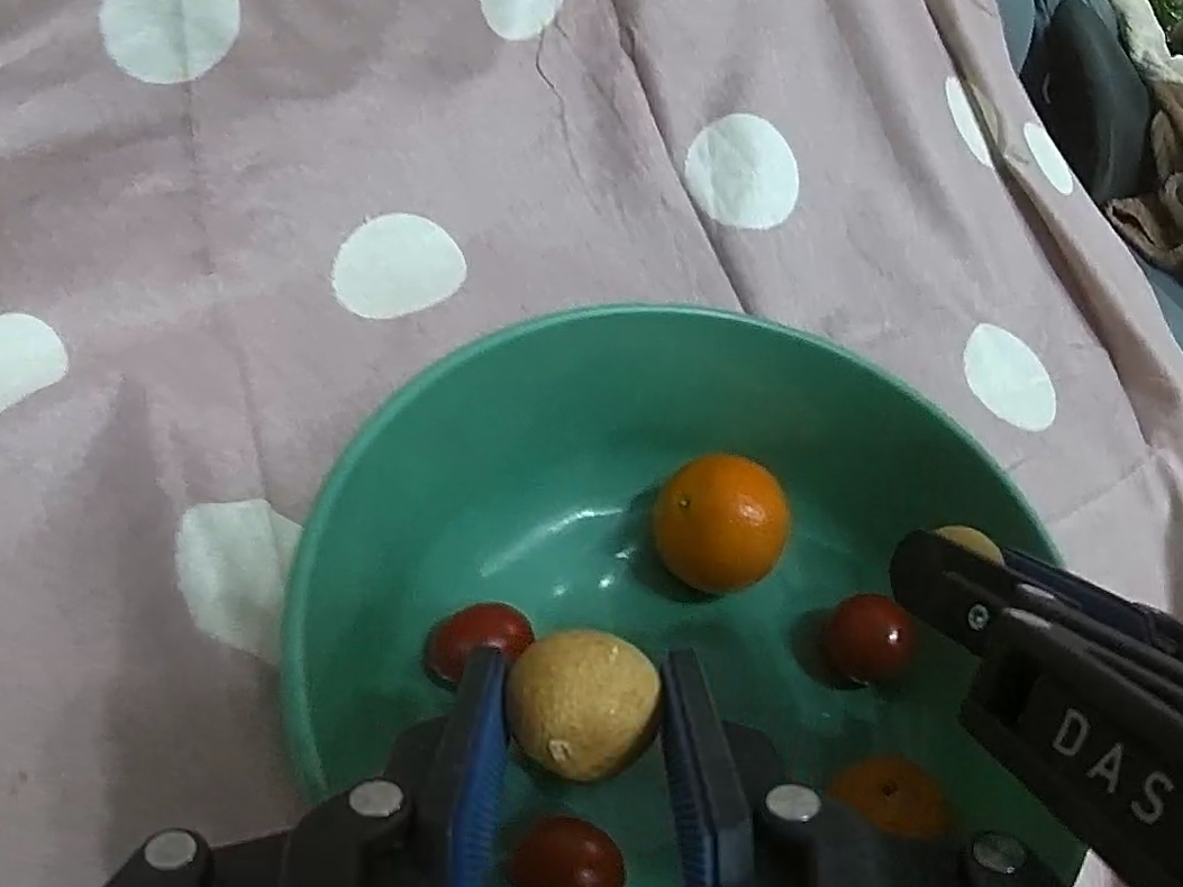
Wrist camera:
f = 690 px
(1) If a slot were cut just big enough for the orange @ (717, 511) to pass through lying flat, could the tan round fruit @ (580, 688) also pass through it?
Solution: yes
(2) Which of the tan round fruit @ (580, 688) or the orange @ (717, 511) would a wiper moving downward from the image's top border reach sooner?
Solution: the orange
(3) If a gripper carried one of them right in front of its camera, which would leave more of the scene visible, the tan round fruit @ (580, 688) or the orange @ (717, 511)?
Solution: the tan round fruit
